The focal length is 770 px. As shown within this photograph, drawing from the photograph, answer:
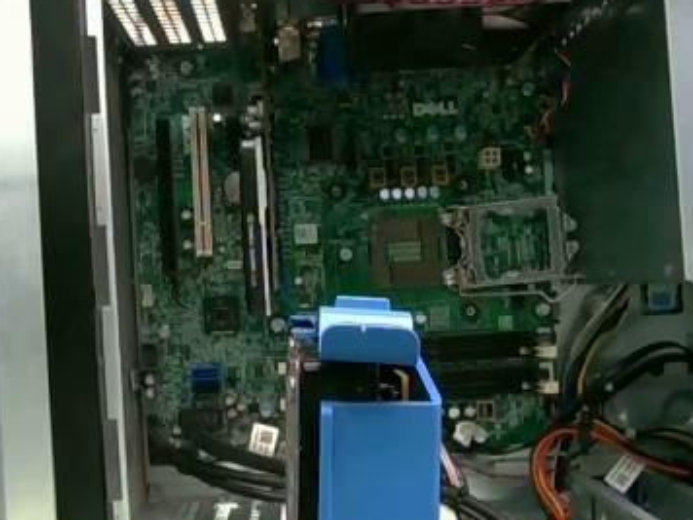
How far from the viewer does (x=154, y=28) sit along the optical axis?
0.414 metres

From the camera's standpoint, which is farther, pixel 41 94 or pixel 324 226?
pixel 324 226

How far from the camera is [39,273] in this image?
1.501ft

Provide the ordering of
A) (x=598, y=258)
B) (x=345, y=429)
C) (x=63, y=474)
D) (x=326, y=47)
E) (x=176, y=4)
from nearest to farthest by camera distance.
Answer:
1. (x=345, y=429)
2. (x=63, y=474)
3. (x=176, y=4)
4. (x=598, y=258)
5. (x=326, y=47)

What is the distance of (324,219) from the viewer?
17.95 inches

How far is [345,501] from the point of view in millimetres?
123

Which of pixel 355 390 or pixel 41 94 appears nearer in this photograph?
pixel 355 390

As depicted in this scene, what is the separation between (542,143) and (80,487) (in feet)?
1.063

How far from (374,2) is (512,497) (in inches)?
11.96

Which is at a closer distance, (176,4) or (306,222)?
(176,4)

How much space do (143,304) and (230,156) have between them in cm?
10.0

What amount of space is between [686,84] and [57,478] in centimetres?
29.9

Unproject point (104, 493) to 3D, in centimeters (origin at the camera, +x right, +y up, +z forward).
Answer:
(-9.3, -9.0, 28.9)

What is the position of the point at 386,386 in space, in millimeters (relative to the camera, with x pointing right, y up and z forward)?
(7, -22, 132)

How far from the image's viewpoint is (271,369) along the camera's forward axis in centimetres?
44.8

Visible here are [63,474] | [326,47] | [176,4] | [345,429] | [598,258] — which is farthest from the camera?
[326,47]

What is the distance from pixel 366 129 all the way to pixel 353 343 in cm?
34.6

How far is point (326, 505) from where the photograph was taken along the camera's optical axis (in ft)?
0.404

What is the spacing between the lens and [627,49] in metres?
0.365

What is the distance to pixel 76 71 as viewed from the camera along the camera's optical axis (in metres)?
0.296

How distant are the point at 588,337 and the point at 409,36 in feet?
0.682

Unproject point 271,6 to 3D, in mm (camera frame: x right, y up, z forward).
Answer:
(-39, 130, 397)

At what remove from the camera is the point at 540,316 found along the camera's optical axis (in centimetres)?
46.1
